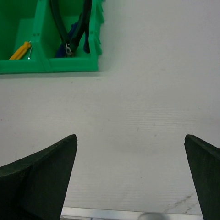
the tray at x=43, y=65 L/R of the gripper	Left.
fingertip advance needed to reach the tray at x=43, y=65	10.0 inches.
